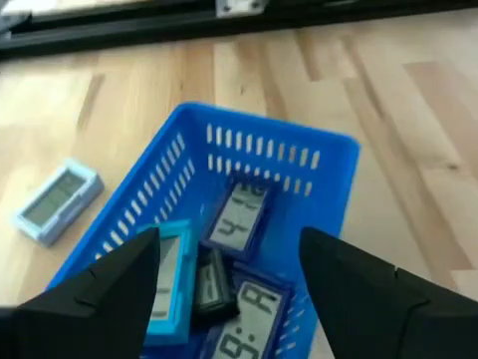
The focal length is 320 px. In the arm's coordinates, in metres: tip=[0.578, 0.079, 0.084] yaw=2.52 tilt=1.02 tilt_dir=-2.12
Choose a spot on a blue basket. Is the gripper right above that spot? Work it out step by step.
Blue basket: at (280, 161)
Where the gripper would land: (241, 307)
Error right in the picture ≈ 0.031 m
Error up in the picture ≈ 0.084 m
Picture right, in the arm's axes = (cos(yaw), sin(yaw)) = (cos(2.52), sin(2.52)) = (-0.813, 0.582)
Picture up, in the arm's axes = (-sin(yaw), cos(yaw)) = (-0.582, -0.813)
Move = error right · picture right + error up · picture up = 0.031 · (-0.813, 0.582) + 0.084 · (-0.582, -0.813) = (-0.074, -0.050) m
Target = tip + move = (0.578, 0.079) + (-0.074, -0.050) = (0.504, 0.029) m
Length of the move = √((-0.074)² + (-0.050)²) = 0.089 m
Lined up (within 0.02 m)? 0.089 ≥ 0.02, so no
